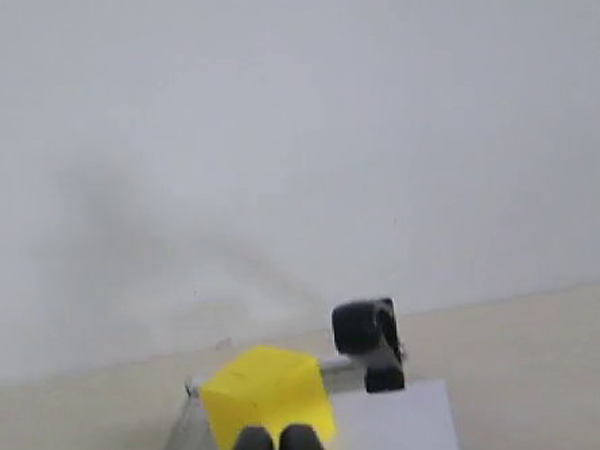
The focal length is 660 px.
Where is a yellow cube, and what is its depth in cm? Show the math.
Location: (270, 387)
Edge pixels: (205, 406), (323, 389)
Apparent span = sqrt((323 - 205)^2 + (406 - 389)^2) = 119 px
Physical span ≈ 8.2 cm
Depth = focal length * physical span / apparent span = 660 * 8.2 / 119 = 45.5 cm
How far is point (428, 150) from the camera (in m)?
0.624
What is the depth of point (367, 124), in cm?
62.1
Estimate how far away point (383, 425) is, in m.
0.460
